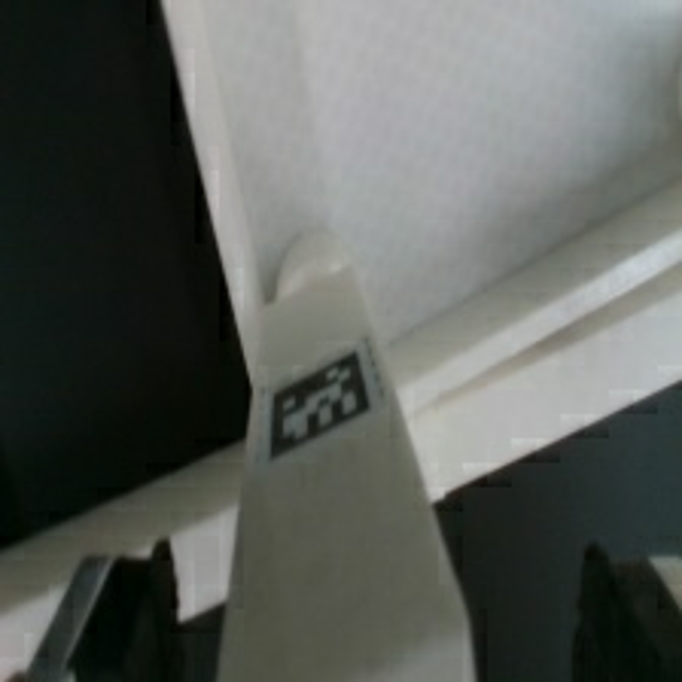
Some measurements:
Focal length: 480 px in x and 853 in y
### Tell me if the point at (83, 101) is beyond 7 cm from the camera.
Yes

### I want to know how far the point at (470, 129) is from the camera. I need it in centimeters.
18.2 cm

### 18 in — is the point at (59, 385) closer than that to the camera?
Yes

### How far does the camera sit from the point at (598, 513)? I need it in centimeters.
22.3 cm

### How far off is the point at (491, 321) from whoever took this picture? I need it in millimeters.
181 mm

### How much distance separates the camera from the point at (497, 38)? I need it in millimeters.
177 mm

